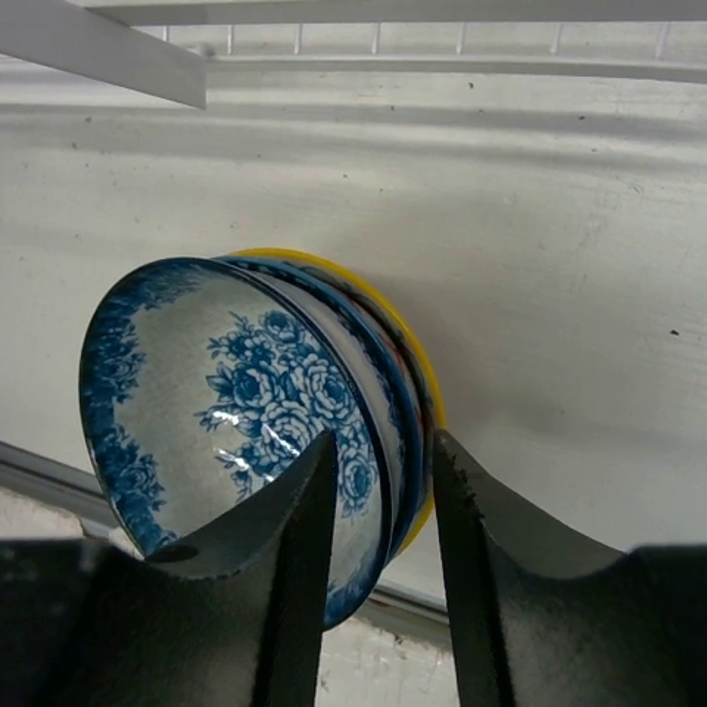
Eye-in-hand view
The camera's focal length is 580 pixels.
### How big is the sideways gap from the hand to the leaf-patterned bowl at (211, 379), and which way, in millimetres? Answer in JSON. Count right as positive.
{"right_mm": -65}

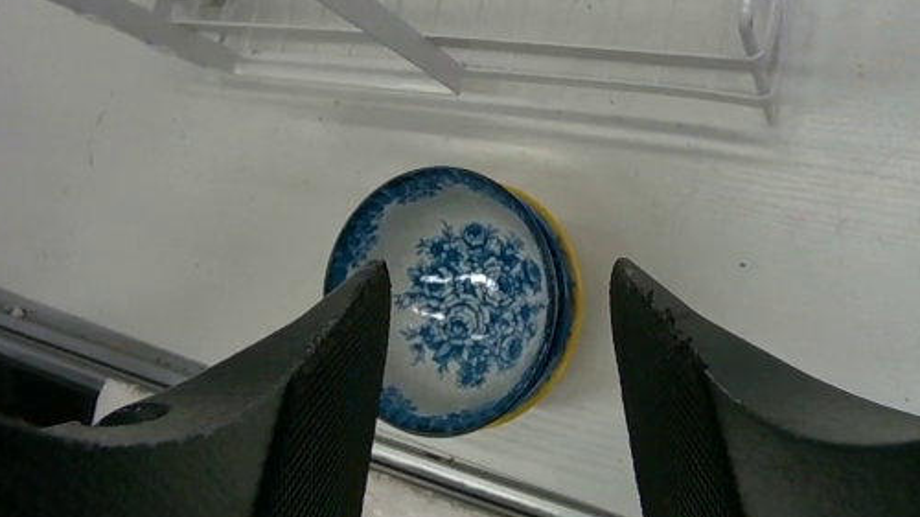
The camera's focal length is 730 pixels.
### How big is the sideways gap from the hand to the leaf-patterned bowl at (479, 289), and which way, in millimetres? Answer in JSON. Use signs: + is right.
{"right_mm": -13}

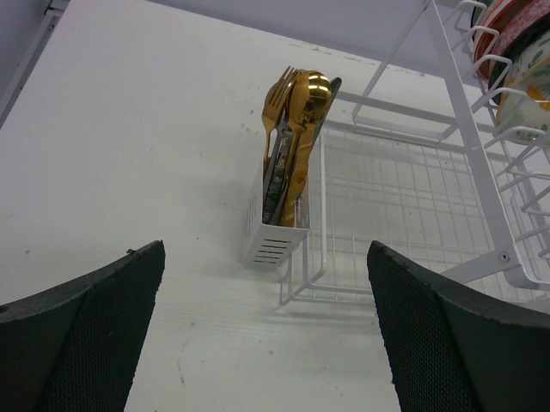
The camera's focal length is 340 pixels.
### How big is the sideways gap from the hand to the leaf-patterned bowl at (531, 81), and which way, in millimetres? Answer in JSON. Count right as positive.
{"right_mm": 199}

